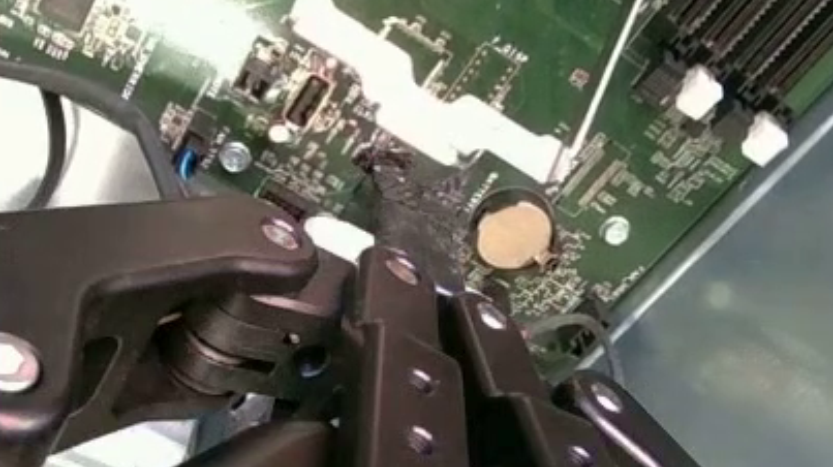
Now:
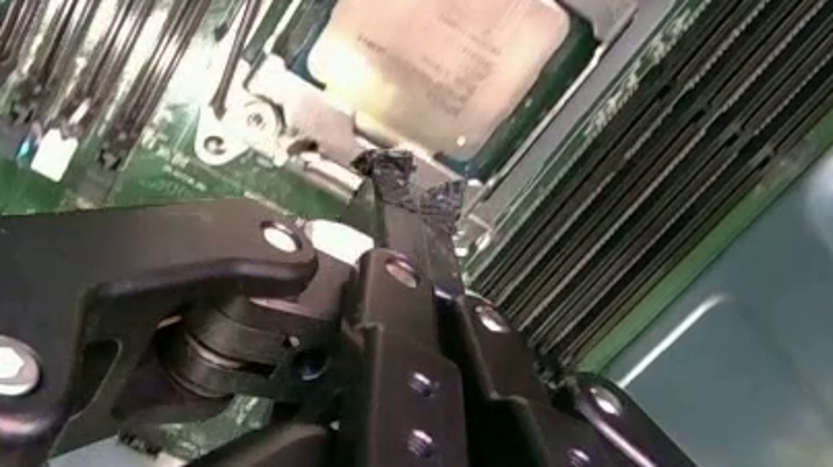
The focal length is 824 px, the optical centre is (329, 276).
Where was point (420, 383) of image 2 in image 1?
on the gripper
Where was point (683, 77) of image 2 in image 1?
out of view
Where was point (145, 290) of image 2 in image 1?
on the gripper
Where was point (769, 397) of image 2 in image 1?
out of view
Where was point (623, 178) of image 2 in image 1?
out of view
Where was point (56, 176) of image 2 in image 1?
out of view
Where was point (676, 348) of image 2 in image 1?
out of view
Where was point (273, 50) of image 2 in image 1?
out of view
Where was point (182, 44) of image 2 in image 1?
out of view
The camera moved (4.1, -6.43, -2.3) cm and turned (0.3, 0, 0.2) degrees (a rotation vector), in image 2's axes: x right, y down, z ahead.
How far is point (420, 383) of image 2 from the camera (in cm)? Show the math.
Match in image 1: it moves with the camera, so can't triangulate
Estimated depth ≈ 9.5 cm
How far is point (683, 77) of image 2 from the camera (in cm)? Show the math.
Match in image 1: out of view, so can't triangulate
Estimated depth ≈ 17.6 cm
